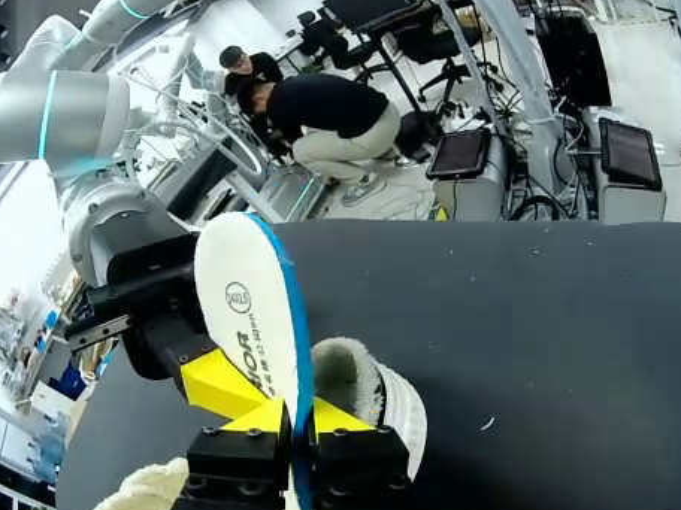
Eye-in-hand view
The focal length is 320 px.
Input: In this picture, how far from the camera is the point at <375, 81>? Roughly is fine. Reply in plain English.
Output: I'd say 10 ft.
Input: Need the closer of the point at <433, 369> and the insole located at <245, 310> to the camera. Reply in plain English.
Output: Closer: the insole located at <245, 310>
Input: Could you check if the point at <35, 316> is closer to the camera than 6 ft? True or false?
Output: false
Input: How far is it from the insole located at <245, 310> over to the point at <35, 316>? Roughly is fine. Reply in plain English.
Output: 16 ft or so.
Input: Can you estimate how far the point at <433, 369> is from the point at <375, 81>? Roughly is fine. Reply in plain English.
Output: About 12 ft, straight-line.
Input: Does the point at <54, 357> or the point at <550, 331> sit farther from the camera? Reply in plain English.
Output: The point at <54, 357> is more distant.
Input: 4 ft: is the point at <54, 398> farther than that from the camera? True or false?
Output: true
Input: How far from the camera would you say the point at <368, 78> is? Roughly is fine. Reply in plain English.
Output: About 11 ft from the camera.
